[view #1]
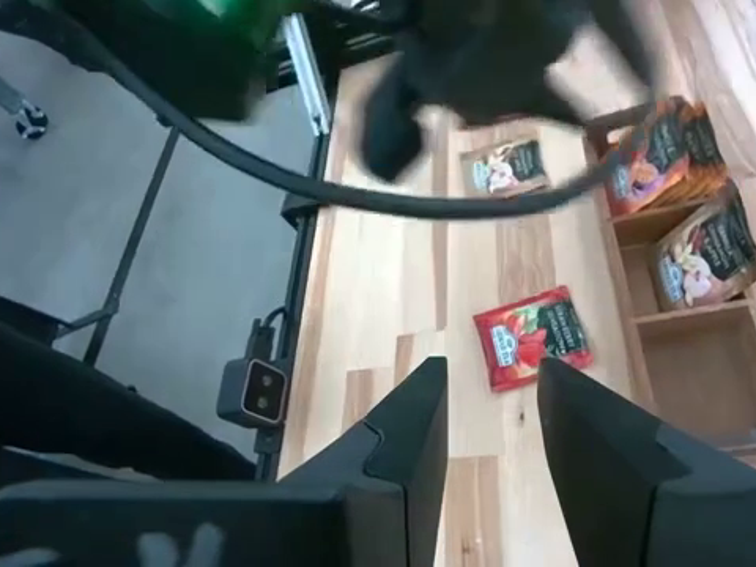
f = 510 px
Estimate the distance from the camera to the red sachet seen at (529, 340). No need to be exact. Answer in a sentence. The distance between the lens and the red sachet seen at (529, 340) is 377 mm.
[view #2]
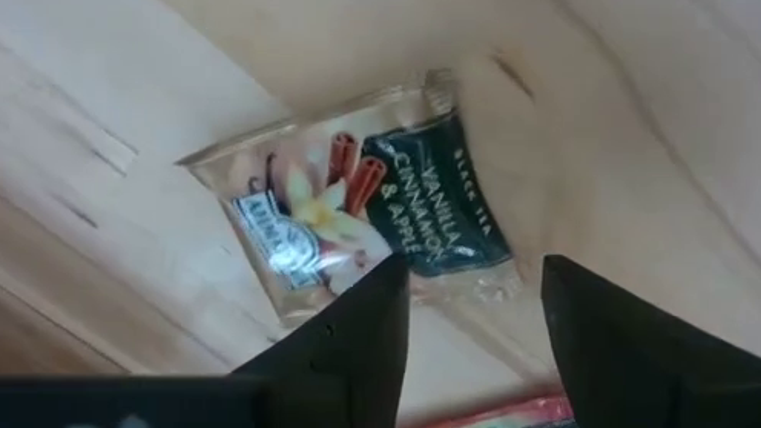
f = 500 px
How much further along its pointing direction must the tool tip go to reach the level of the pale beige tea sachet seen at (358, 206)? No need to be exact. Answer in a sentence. Along where the gripper points, the separation between its tips and the pale beige tea sachet seen at (358, 206) is 22 mm.
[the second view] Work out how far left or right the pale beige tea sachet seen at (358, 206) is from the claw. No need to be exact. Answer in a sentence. Centering the tool tip on the pale beige tea sachet seen at (358, 206) calls for a sideways translation of 28 mm to the left.
